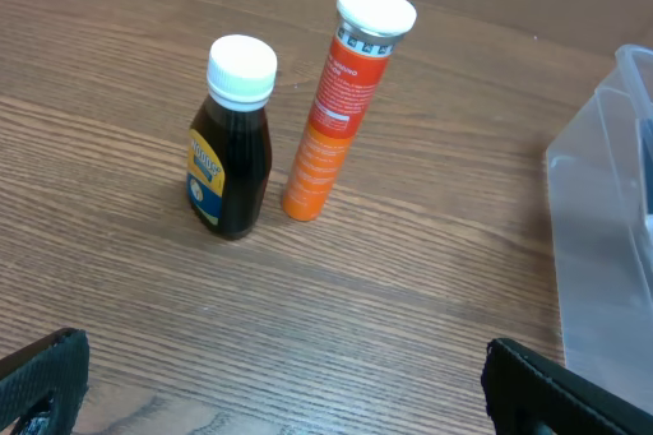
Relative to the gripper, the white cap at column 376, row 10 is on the right.
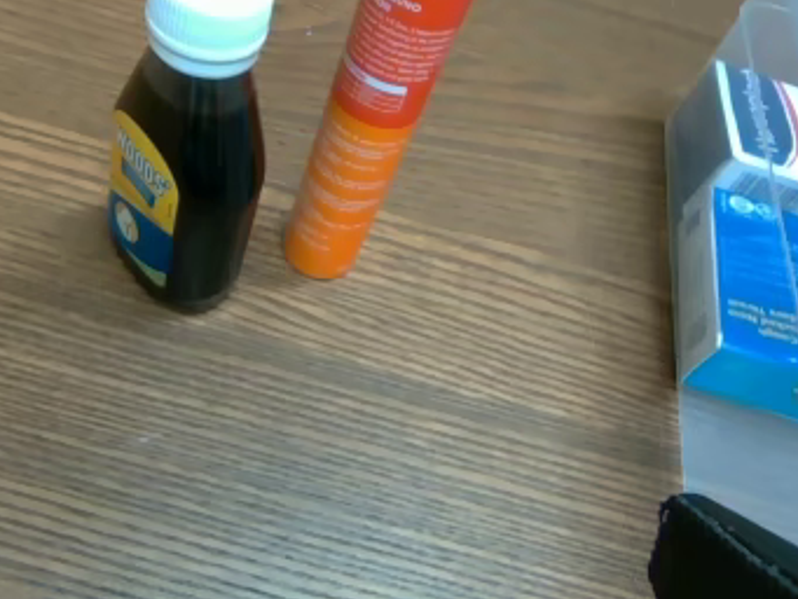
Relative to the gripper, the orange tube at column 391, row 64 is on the right.
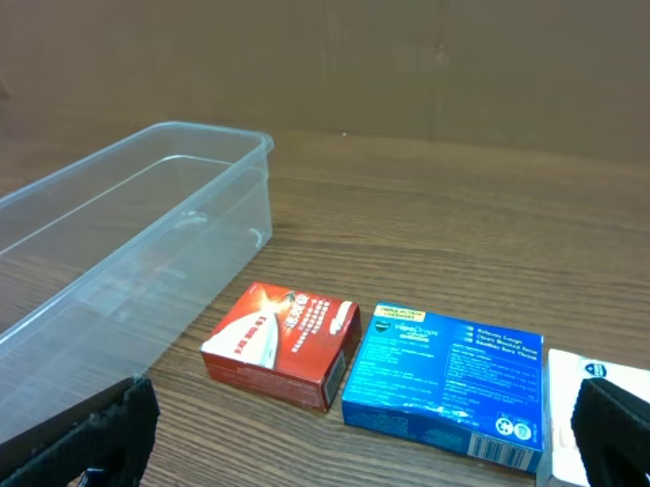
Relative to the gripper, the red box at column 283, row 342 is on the left.
